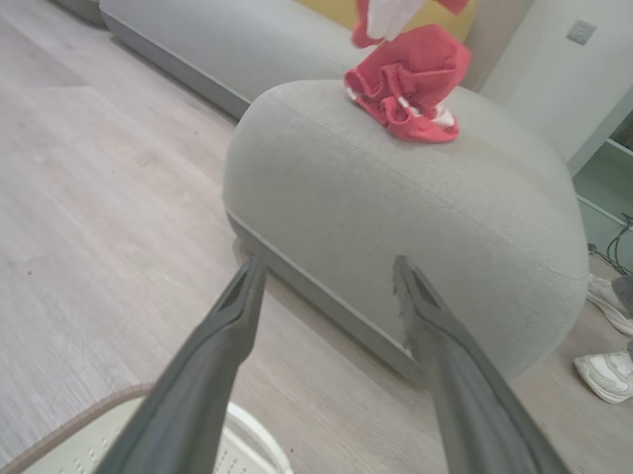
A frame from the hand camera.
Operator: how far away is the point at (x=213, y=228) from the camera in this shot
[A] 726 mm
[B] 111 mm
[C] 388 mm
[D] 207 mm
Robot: [A] 726 mm
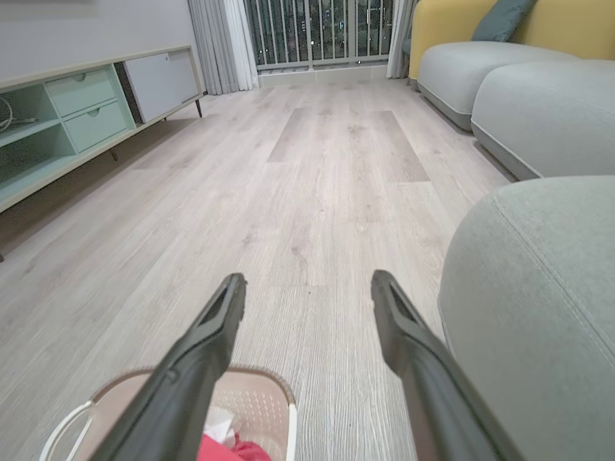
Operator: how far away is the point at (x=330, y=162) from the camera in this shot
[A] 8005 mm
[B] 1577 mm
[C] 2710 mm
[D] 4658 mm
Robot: [B] 1577 mm
